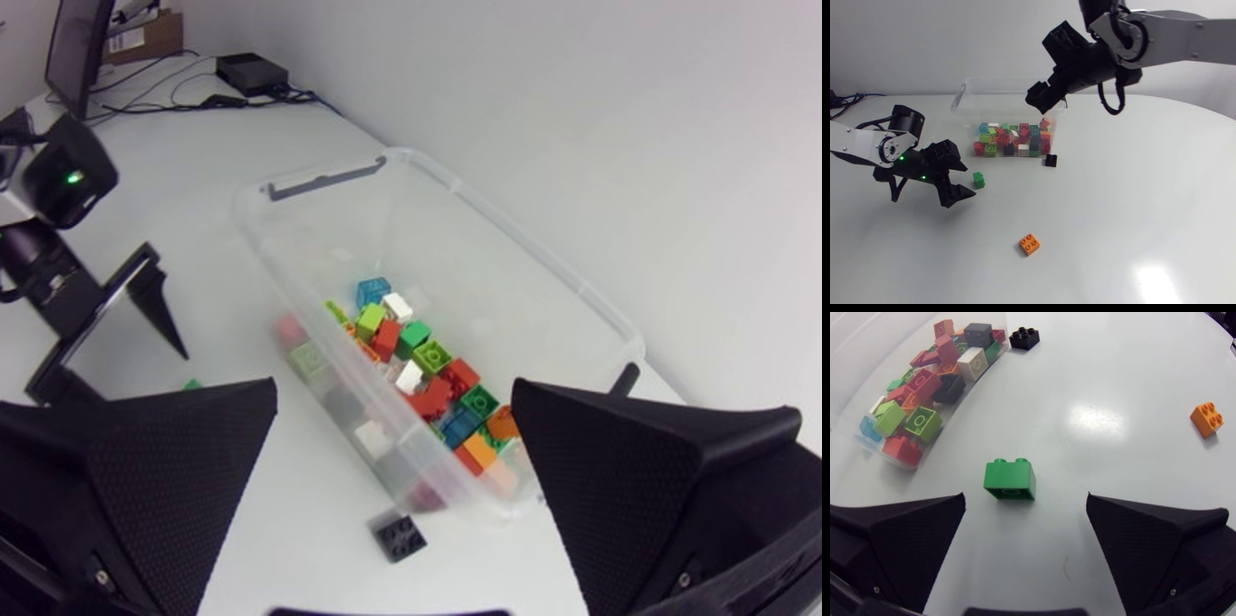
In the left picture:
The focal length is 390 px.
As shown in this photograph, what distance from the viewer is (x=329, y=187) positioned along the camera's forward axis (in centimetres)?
31.8

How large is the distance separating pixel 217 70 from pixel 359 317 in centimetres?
93.7

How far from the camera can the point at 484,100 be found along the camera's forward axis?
20.96 inches

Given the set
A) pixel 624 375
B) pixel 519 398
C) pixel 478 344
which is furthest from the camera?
pixel 478 344

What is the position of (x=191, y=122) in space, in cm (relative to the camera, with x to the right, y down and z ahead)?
(-46.0, -38.5, 65.3)

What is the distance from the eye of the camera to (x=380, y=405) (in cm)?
18.4

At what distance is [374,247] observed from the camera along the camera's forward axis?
401mm

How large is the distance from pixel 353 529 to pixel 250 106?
836 millimetres

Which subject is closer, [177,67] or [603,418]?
[603,418]

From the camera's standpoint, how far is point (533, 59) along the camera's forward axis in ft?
1.436

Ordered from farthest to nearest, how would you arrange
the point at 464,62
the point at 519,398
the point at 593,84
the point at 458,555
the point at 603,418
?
1. the point at 464,62
2. the point at 593,84
3. the point at 458,555
4. the point at 519,398
5. the point at 603,418

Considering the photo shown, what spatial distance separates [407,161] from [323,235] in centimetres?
10.6

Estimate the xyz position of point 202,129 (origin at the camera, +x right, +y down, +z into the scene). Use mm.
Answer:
(-415, -354, 639)

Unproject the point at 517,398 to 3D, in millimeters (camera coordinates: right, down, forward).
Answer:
(29, 25, 101)

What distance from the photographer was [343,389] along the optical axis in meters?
0.267

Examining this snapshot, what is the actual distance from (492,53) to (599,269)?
35.5cm

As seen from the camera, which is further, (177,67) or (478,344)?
(177,67)

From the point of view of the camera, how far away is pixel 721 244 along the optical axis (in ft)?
1.181

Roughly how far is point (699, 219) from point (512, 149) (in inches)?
11.48

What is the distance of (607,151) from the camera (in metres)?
0.431

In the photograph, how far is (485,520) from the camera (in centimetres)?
15.7

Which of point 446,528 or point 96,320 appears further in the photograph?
point 446,528

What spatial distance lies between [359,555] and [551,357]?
0.230 metres
